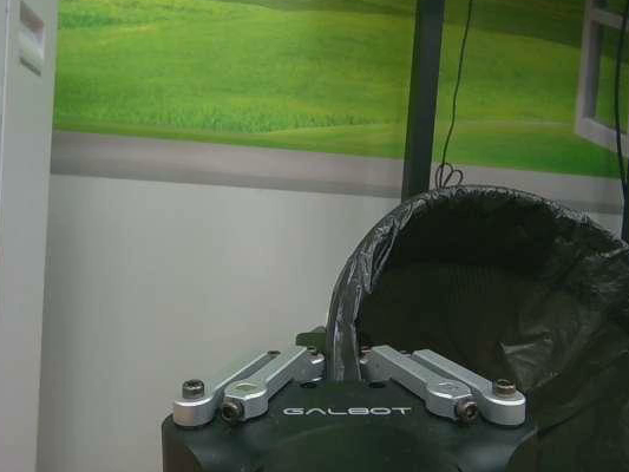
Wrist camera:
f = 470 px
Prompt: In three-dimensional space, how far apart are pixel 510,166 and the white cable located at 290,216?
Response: I can't see the white cable here.

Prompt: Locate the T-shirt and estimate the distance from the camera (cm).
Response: No T-shirt in view, so I can't say.

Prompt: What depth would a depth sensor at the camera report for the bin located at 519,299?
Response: The z-distance from the camera to the bin located at 519,299 is 29.1cm.

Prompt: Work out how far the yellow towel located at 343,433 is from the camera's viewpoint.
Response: I can't answer that: there isn't a yellow towel in the photo.

